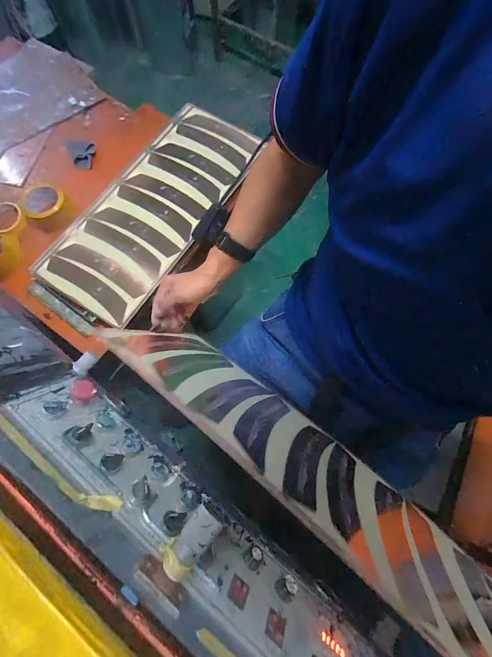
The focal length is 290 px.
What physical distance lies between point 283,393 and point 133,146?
834mm

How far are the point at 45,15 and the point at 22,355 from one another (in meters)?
2.171

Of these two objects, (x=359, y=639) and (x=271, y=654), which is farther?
(x=359, y=639)

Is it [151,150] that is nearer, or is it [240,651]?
[240,651]

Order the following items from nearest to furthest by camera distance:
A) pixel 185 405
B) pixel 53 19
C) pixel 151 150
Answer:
pixel 185 405, pixel 151 150, pixel 53 19

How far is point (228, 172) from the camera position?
767mm

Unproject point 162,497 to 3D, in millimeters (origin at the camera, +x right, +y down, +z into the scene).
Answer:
(-120, 241, 420)

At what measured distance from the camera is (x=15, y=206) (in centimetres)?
76.3

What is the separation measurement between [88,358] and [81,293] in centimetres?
18.4

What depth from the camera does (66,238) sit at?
69.5 centimetres

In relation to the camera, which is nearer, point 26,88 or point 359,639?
point 359,639

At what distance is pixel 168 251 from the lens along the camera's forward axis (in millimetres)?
699

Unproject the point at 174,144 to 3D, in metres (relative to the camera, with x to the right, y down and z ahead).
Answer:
(-0.194, -0.497, 0.792)

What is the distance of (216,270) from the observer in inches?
19.22

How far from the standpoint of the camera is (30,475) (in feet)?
1.083

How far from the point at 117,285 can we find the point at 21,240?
293 millimetres

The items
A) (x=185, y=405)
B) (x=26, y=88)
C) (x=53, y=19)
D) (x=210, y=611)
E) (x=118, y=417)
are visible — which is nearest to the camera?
(x=185, y=405)

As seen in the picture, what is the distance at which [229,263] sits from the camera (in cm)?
48.5

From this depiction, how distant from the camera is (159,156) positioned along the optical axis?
77.4 centimetres

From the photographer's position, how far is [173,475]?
45.7 centimetres

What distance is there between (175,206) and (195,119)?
0.943ft

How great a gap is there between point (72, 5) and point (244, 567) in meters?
2.452

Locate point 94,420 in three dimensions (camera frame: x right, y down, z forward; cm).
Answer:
(-23.8, 14.5, 46.1)
